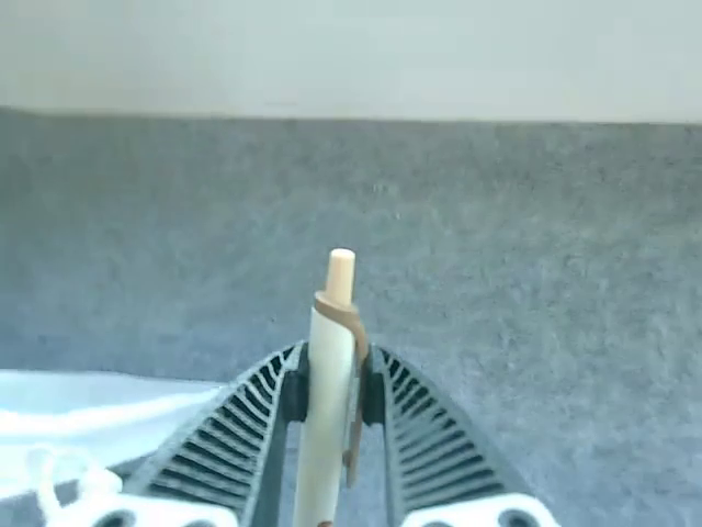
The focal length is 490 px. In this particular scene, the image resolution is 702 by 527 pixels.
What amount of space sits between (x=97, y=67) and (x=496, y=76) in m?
0.426

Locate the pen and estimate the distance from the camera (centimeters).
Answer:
(330, 363), 12.5 centimeters

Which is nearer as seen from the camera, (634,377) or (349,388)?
(349,388)

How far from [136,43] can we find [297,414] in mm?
514

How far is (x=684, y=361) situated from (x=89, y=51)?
0.611 meters

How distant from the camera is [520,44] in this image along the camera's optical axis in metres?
0.407

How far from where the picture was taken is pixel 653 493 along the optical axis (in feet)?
0.838

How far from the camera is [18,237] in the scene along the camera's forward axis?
0.474 meters

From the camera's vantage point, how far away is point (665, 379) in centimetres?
29.1

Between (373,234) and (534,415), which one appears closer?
(534,415)

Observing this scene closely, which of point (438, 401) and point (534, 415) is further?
point (534, 415)

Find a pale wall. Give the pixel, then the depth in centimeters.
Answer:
[351, 49], 45.0 centimeters

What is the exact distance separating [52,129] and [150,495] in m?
0.644

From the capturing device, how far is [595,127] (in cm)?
43.5

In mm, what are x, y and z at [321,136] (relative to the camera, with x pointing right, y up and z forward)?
(-43, 126, 490)

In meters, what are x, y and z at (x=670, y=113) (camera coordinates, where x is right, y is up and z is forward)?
(0.255, 0.126, 0.414)

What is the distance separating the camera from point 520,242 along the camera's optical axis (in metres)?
0.370

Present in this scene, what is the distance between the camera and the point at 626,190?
15.17 inches

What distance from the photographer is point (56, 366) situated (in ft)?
1.218
